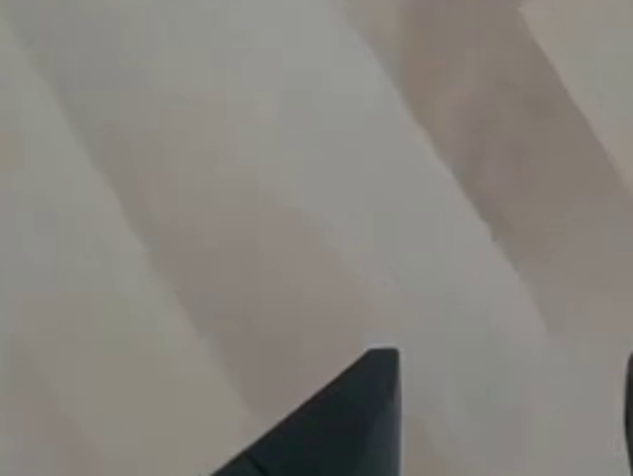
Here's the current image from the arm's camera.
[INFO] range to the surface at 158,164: 26.5 cm.
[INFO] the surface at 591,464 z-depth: 24.4 cm.
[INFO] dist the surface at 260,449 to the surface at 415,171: 19.2 cm.
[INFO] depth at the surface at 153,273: 26.0 cm.
